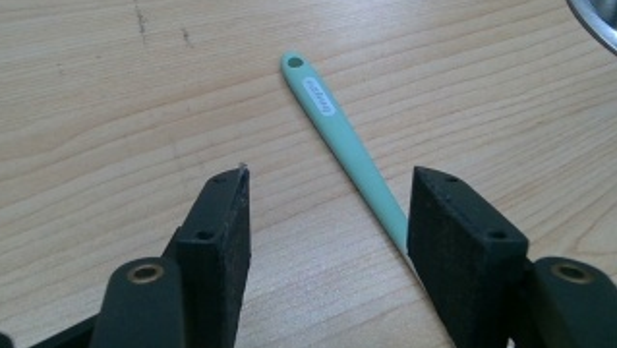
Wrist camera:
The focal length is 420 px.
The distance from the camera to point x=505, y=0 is 0.25 m.
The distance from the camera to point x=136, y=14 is 0.22 m.
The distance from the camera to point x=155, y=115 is 0.19 m.
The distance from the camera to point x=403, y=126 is 0.20 m.
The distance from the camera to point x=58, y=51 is 0.21 m.
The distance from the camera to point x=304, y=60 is 0.21 m.
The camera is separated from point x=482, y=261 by 0.07 m.
